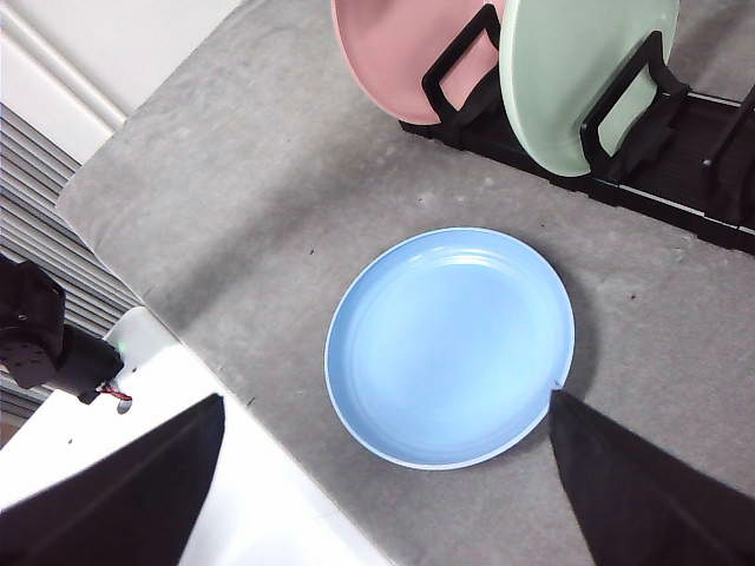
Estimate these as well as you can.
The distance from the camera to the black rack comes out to 0.42 metres.
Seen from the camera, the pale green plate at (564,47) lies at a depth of 0.39 metres.
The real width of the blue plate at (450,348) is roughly 0.19 metres.
